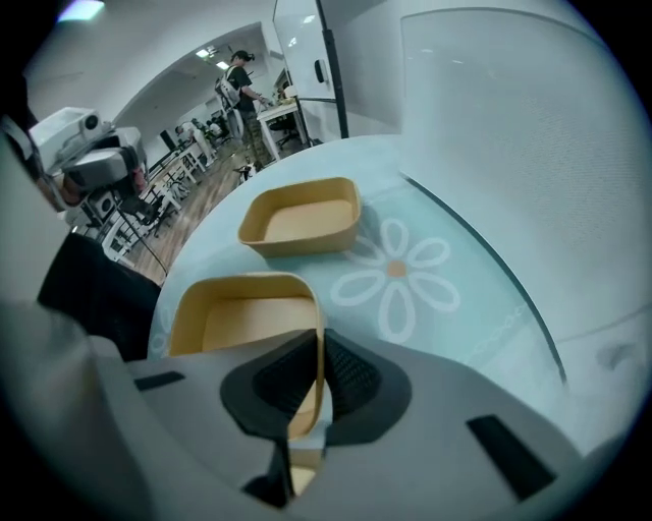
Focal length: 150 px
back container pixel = (304, 215)
